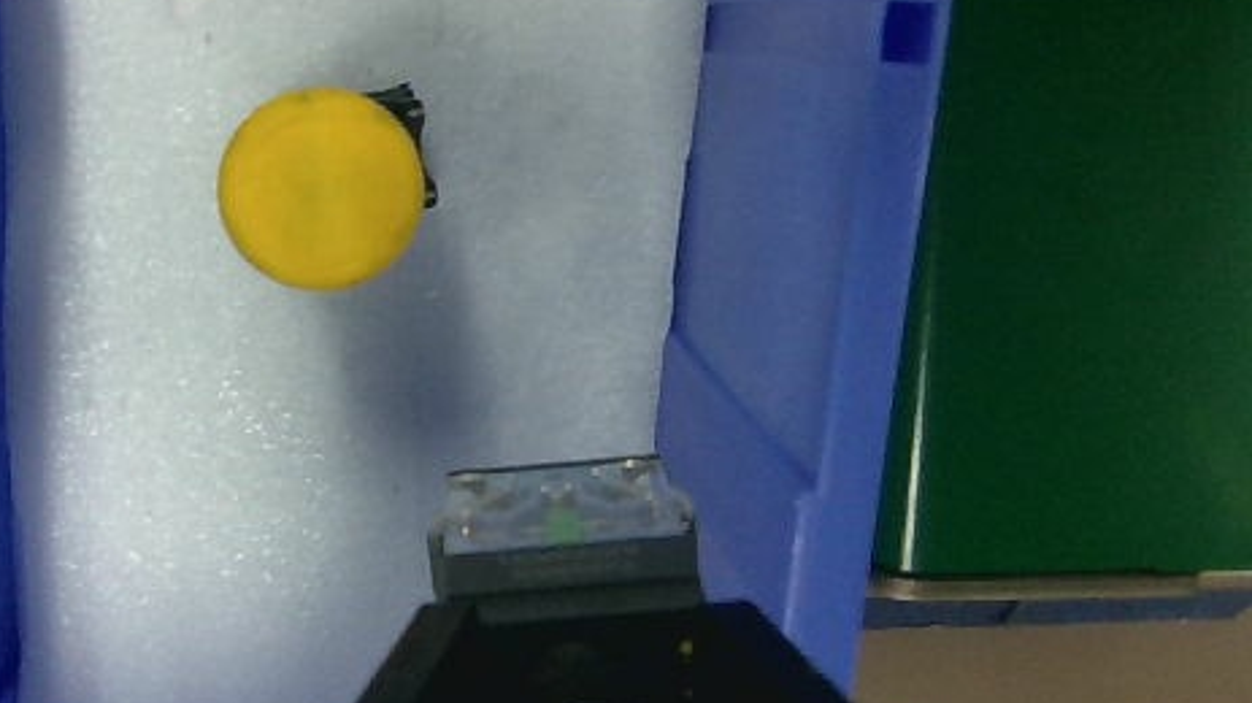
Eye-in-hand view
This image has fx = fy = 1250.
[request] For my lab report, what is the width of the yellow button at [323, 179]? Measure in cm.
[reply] 3.7 cm
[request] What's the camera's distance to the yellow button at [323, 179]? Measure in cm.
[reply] 23.1 cm
